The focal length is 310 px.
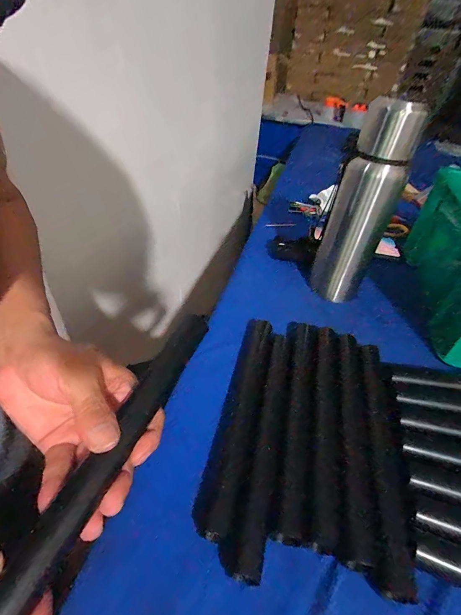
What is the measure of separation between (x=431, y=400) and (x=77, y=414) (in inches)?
12.84

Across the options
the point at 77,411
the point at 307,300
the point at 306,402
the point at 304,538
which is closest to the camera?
the point at 77,411

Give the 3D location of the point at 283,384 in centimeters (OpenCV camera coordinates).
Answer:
(5.4, 7.9, 32.1)

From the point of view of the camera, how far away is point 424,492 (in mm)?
251

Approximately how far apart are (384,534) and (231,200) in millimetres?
1046

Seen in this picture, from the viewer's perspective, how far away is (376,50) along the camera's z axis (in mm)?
2021

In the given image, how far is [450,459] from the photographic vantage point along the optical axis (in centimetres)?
27.5

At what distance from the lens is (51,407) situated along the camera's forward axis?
0.242 metres

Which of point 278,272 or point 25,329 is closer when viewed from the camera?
point 25,329

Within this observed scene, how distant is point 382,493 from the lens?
250mm

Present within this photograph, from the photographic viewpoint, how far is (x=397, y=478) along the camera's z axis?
0.259 m

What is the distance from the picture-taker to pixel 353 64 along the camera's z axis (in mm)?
2155

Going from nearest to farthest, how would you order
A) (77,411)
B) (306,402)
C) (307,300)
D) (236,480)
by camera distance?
(77,411) < (236,480) < (306,402) < (307,300)

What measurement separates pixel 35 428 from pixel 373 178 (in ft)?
1.281

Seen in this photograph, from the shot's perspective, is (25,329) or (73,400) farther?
(25,329)

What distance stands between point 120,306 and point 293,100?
1.369 meters

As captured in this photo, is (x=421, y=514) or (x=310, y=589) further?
(x=421, y=514)

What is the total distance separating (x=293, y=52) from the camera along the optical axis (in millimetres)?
2054

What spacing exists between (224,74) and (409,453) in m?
1.073

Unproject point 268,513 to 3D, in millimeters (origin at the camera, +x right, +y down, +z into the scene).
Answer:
(30, 160, 242)

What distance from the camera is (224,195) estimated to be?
3.539 ft

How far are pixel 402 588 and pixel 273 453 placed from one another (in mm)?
118

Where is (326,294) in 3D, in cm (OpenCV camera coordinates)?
(14.1, -1.9, 46.0)
